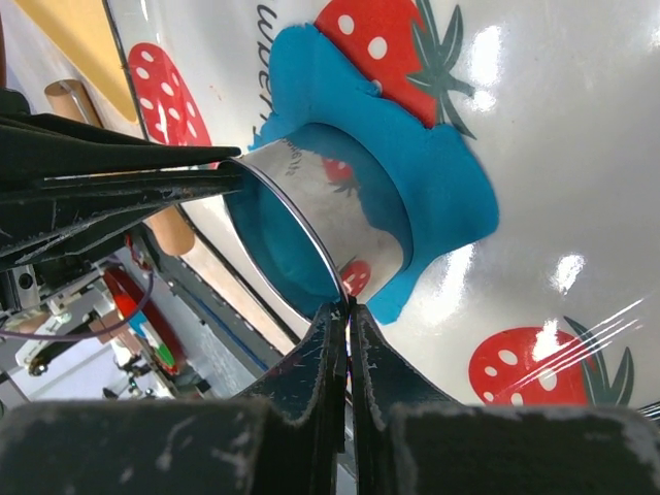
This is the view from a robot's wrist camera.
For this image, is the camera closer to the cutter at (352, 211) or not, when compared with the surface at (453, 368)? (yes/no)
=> Yes
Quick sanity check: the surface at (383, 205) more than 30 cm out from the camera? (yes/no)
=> No
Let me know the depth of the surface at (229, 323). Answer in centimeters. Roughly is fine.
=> Somewhere near 49 cm.
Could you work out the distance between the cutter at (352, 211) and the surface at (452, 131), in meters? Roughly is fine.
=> Roughly 0.04 m.
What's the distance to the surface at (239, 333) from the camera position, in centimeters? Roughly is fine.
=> The camera is 47 cm from the surface at (239, 333).
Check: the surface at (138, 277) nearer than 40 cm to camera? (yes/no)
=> No
